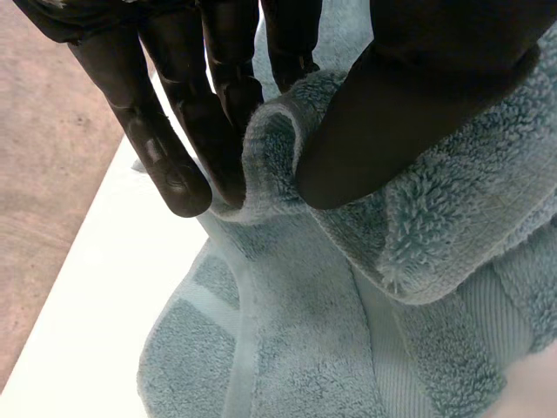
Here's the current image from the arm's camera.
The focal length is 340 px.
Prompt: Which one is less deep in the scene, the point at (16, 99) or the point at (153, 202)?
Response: point at (153, 202)

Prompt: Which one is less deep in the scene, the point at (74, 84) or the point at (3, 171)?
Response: point at (3, 171)

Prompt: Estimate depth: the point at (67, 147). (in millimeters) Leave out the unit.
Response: 587

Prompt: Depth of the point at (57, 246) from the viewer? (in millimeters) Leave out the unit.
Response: 555

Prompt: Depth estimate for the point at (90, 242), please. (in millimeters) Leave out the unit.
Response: 529

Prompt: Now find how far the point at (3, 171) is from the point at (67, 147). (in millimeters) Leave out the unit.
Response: 102

